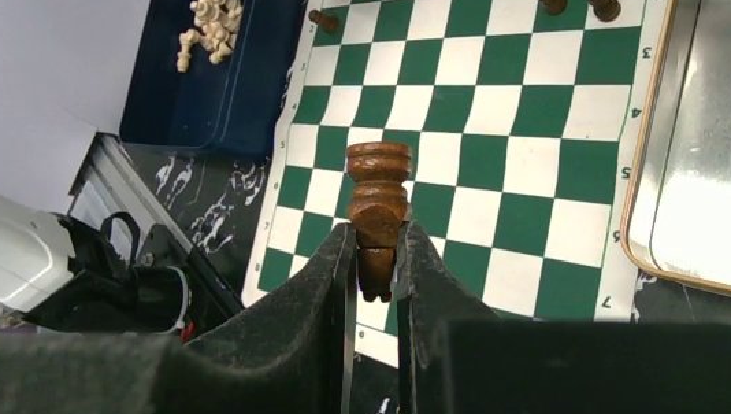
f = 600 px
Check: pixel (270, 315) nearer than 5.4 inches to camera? Yes.
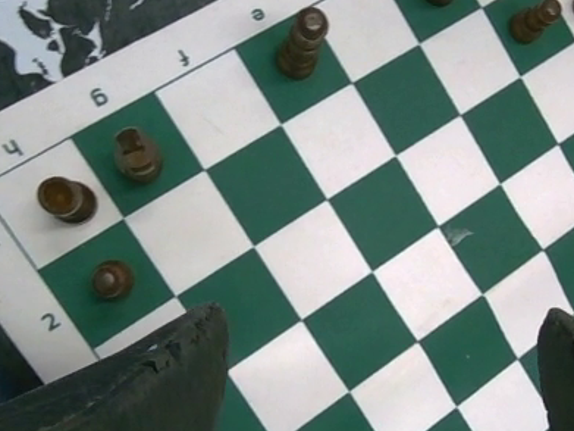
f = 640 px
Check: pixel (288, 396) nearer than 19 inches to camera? Yes.
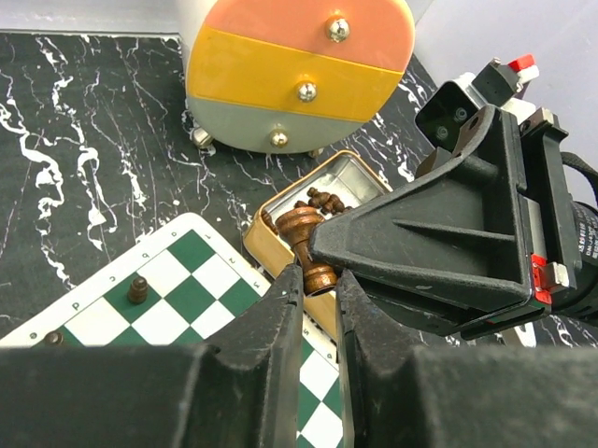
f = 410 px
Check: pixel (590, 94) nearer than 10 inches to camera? No.
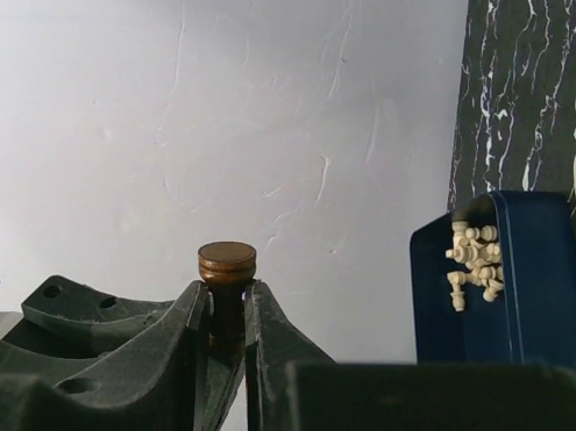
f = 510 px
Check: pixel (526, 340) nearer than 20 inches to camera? Yes.
